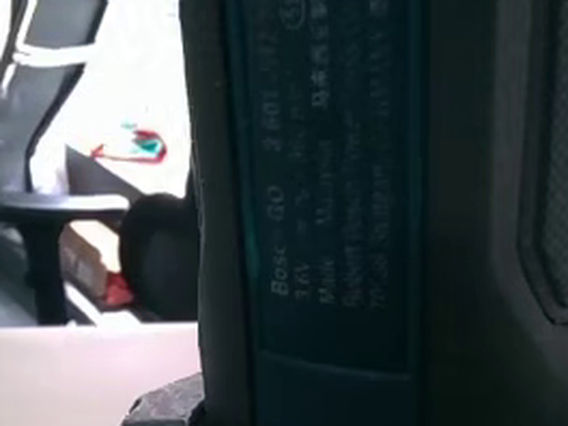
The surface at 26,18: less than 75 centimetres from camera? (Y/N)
N
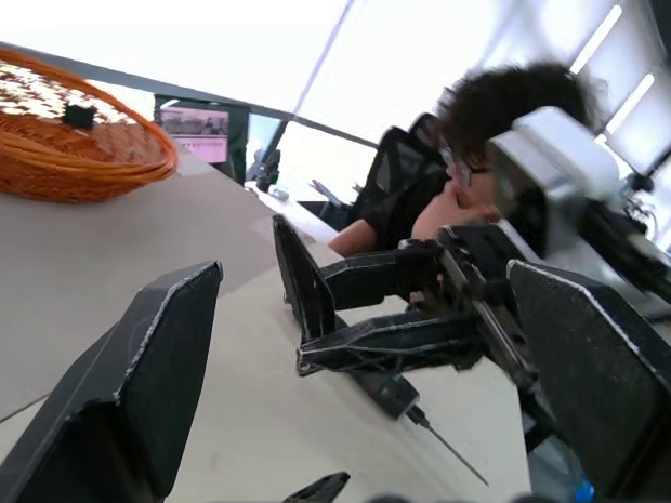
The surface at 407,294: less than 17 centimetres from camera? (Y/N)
N
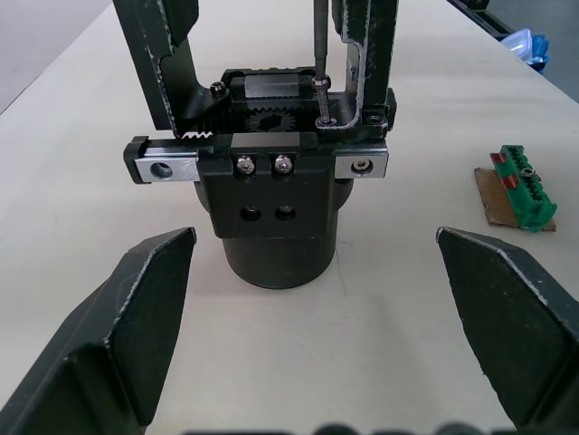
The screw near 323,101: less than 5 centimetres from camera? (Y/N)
N
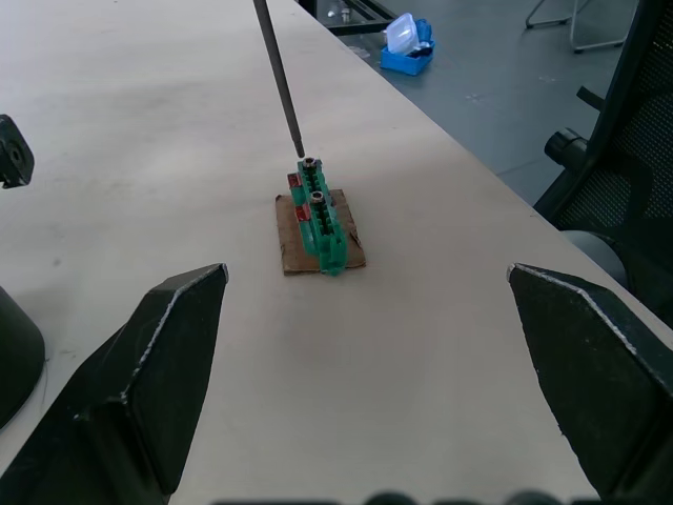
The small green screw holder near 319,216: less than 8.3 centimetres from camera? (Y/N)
N
